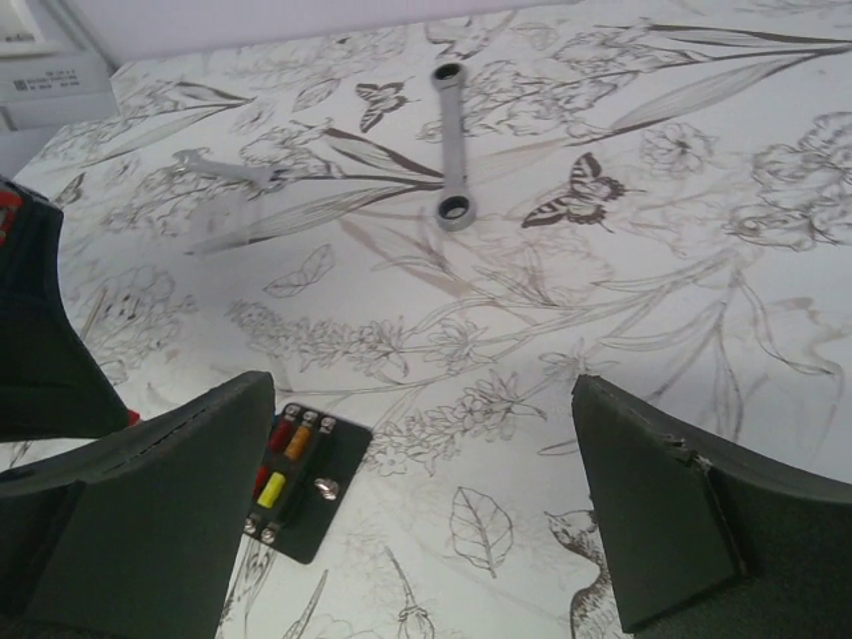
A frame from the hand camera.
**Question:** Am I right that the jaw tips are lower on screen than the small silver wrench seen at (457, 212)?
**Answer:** yes

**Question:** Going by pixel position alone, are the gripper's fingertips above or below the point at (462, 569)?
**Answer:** above

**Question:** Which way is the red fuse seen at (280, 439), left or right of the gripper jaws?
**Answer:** left

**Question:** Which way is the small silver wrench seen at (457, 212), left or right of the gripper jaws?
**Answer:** right

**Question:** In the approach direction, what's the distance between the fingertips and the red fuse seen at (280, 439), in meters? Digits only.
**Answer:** 0.068

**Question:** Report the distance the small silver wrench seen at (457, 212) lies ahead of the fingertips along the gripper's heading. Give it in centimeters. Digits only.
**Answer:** 25.8

